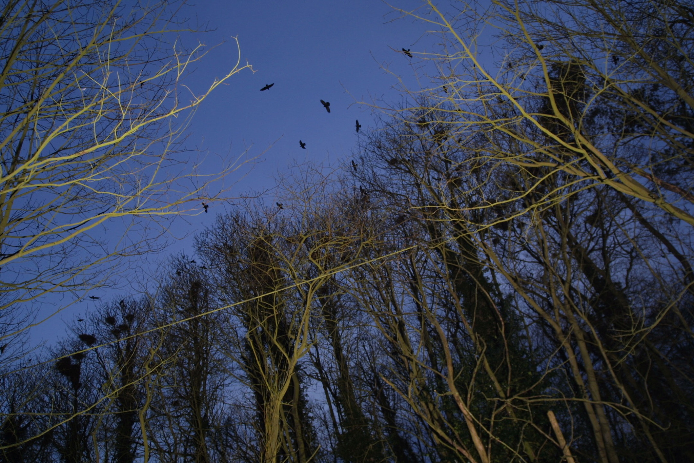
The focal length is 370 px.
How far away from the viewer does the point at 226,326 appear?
9953 mm

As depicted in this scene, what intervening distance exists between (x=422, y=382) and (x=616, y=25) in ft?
14.2

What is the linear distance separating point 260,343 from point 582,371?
1100cm

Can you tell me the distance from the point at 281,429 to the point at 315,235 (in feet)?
10.1

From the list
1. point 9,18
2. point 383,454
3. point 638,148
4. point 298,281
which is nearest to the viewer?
point 9,18

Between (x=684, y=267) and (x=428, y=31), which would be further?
(x=684, y=267)

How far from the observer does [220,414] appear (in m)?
13.0

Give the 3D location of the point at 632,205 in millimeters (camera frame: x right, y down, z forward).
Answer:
(7024, -633, 9102)

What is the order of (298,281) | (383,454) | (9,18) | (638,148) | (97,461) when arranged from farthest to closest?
(383,454) > (638,148) > (298,281) > (97,461) > (9,18)

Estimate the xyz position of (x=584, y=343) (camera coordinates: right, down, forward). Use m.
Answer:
(4.72, 2.22, 7.38)

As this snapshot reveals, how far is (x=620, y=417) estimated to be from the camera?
11.3m

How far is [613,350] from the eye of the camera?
499 centimetres

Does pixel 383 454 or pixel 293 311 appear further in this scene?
pixel 383 454

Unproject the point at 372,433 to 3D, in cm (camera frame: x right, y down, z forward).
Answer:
(75, 589, 1079)

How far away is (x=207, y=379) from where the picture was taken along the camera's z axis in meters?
12.5

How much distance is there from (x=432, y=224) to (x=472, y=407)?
369 cm

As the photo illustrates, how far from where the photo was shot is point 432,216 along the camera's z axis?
768 cm

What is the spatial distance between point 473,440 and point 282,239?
17.2ft

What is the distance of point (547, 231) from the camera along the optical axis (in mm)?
11555

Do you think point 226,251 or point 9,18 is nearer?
point 9,18

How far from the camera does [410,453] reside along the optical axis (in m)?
13.0

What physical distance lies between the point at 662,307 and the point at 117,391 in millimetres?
10843

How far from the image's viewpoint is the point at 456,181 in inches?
341
